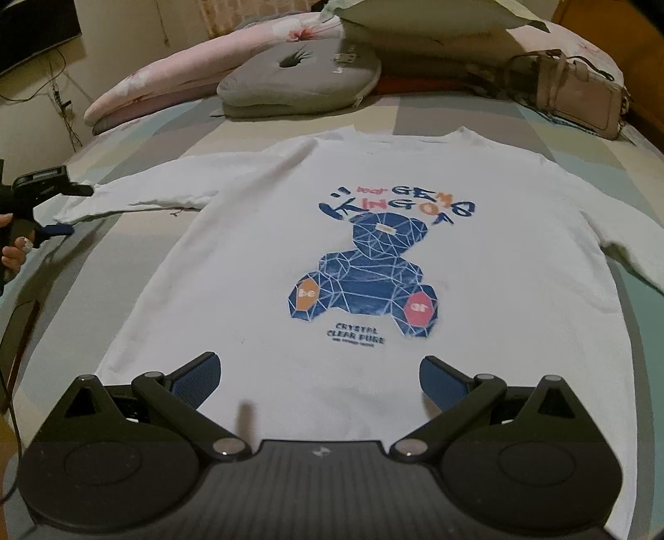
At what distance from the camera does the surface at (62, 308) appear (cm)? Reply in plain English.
I'd estimate 26.8 centimeters.
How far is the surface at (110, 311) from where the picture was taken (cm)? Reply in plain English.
Close to 24.7 centimeters.
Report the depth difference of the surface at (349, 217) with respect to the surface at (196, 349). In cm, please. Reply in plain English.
Around 6.8 centimeters deeper.
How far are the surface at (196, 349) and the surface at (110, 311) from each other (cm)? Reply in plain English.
It's about 12.3 centimeters.
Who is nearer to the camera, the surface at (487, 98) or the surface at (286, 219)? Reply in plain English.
the surface at (286, 219)
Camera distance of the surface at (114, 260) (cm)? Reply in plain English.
The camera is 29.9 centimeters from the surface at (114, 260).
